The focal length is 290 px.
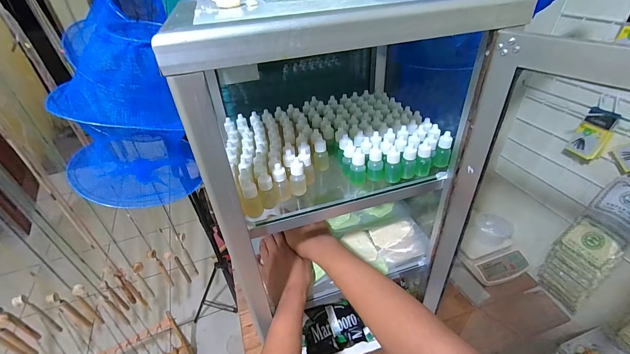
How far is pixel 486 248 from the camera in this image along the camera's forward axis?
81.1 centimetres

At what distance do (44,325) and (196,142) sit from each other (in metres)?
1.239

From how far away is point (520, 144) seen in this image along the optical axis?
2.482ft

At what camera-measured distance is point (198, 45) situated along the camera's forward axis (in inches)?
8.94

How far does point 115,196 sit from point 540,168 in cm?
93.5

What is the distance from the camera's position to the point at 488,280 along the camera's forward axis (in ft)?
2.583

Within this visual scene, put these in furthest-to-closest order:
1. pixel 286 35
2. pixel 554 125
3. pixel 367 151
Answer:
pixel 554 125 > pixel 367 151 > pixel 286 35

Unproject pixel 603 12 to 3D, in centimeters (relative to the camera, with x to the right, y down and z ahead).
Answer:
(54.3, -31.0, 55.0)

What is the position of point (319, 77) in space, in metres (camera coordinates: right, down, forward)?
(0.012, -0.232, 0.684)

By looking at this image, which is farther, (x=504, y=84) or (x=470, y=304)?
(x=470, y=304)

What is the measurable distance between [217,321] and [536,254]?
1409mm

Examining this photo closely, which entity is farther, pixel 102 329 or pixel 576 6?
pixel 102 329

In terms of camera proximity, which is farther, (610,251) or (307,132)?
(610,251)

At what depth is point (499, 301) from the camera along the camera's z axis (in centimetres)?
76.2

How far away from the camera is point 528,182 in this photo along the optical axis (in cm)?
76.3

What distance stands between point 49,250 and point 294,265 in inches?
34.59

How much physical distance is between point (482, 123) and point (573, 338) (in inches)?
29.33

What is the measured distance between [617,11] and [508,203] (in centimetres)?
47.5

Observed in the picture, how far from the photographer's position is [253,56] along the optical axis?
24.4 cm

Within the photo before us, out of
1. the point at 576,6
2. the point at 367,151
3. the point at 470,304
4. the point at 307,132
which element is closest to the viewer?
the point at 367,151

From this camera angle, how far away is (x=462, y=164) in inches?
15.26

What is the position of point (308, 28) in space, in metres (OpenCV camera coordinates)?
(-0.006, -0.125, 0.245)

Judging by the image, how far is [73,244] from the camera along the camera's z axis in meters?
0.934
